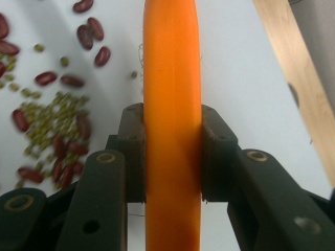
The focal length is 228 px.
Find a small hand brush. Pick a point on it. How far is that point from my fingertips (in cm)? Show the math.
Where the fingertips would meet: at (168, 143), depth ≈ 11.2 cm
Small hand brush: at (172, 104), depth ≈ 7.6 cm
Forward = object depth - fingertip depth = 7.6 - 11.2 = -3.6 cm
Right of the fingertips ≈ -0.2 cm
Down from the fingertips ≈ -1.5 cm
Total distance = √(forward² + right² + down²) = √((-3.6)² + (-0.2)² + (-1.5)²) = 3.9 cm
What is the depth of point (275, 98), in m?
0.252
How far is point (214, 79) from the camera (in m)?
0.213
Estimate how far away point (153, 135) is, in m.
0.078
